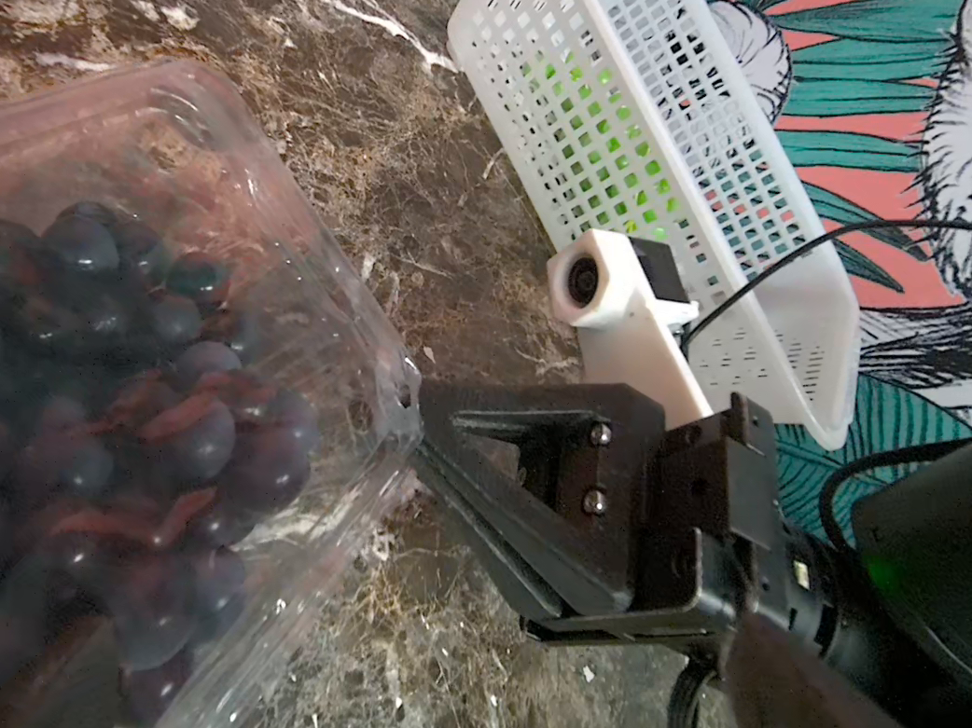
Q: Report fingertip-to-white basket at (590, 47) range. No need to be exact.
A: 30 cm
